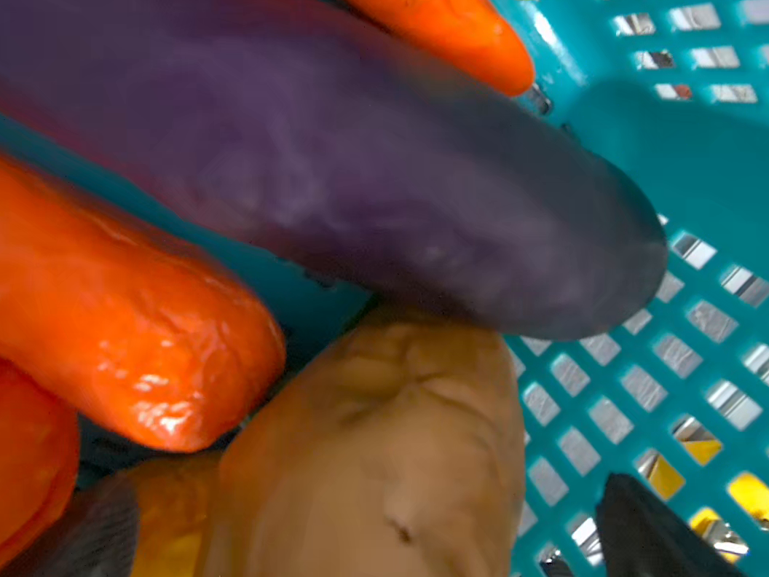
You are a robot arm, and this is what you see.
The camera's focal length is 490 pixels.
For the purple eggplant located at (266, 127) to be centred across the width of the image, it must move to the right.
In this shot, the vertical image direction of the purple eggplant located at (266, 127) with respect to the brown potato located at (364, 506) is up.
